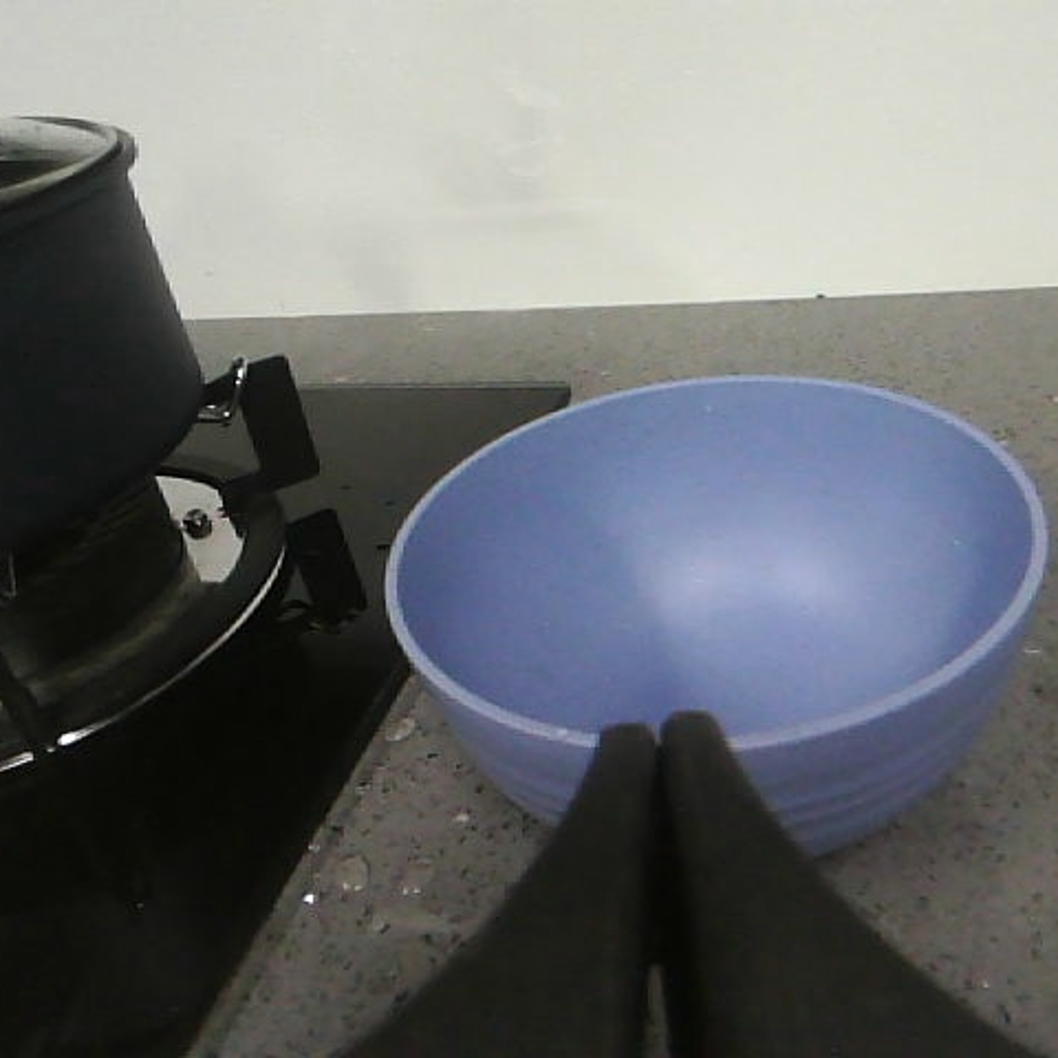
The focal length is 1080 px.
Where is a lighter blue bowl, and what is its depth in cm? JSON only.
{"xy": [803, 560], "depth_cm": 31.6}
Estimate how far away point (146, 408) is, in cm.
31.3
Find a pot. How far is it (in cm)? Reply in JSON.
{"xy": [73, 369], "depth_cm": 28.7}
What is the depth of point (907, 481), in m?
0.291
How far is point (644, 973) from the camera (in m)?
0.072
